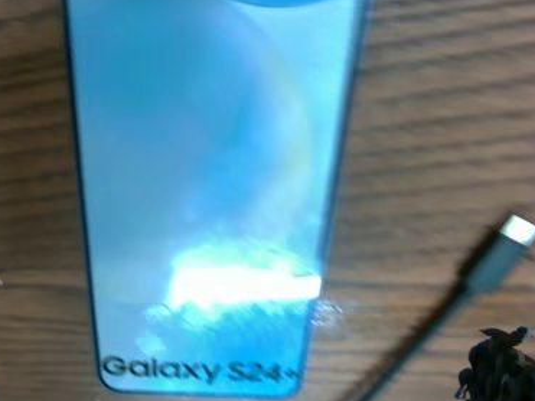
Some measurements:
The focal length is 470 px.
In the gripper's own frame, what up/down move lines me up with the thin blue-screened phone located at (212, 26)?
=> Up 6.1cm
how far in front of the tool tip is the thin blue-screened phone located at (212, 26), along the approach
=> 5.4cm
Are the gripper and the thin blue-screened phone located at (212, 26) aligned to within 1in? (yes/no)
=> No
